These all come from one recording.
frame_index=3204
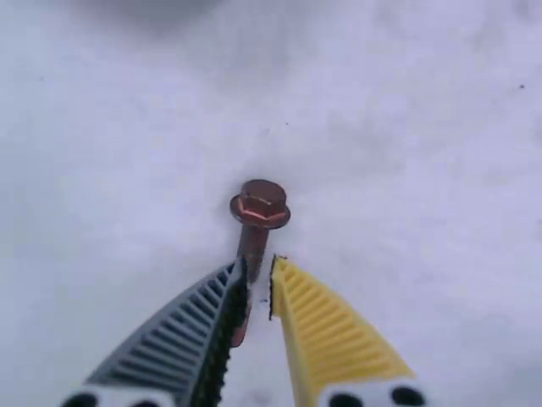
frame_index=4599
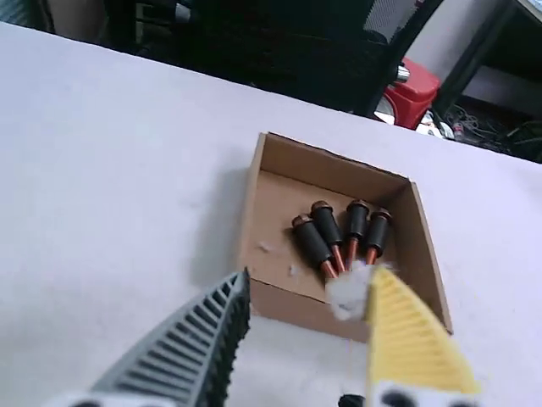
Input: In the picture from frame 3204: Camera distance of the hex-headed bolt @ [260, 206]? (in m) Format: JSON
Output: {"value_m": 0.121}
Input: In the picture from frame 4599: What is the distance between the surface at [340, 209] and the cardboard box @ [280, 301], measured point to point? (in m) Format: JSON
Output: {"value_m": 0.143}
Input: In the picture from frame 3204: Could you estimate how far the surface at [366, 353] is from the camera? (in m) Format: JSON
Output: {"value_m": 0.090}
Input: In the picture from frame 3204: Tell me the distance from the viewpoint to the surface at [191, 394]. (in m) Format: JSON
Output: {"value_m": 0.077}
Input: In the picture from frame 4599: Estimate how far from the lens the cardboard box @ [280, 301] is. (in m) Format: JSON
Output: {"value_m": 0.251}
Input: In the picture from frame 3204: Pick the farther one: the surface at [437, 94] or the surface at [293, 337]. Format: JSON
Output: {"value": "surface at [437, 94]"}
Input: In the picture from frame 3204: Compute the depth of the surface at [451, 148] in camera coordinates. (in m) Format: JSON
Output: {"value_m": 0.138}
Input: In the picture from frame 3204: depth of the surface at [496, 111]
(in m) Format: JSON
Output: {"value_m": 0.133}
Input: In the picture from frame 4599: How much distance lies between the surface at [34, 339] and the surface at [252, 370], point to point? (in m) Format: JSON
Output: {"value_m": 0.130}
